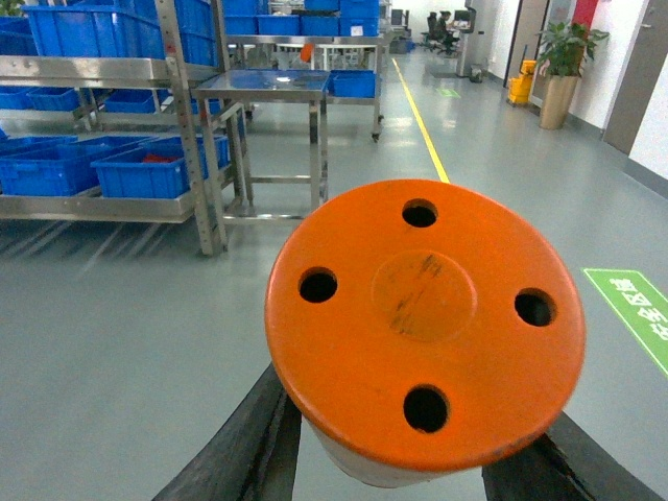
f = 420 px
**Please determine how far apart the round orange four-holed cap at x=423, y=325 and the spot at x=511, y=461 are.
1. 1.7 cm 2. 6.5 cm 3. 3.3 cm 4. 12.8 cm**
3. 3.3 cm

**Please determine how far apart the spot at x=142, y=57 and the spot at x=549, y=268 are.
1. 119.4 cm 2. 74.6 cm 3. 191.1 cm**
3. 191.1 cm

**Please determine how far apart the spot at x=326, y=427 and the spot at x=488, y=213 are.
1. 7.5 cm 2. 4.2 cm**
2. 4.2 cm

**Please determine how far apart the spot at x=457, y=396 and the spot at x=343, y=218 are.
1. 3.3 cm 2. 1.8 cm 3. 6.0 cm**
1. 3.3 cm

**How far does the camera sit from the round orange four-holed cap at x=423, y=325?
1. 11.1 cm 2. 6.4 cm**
2. 6.4 cm

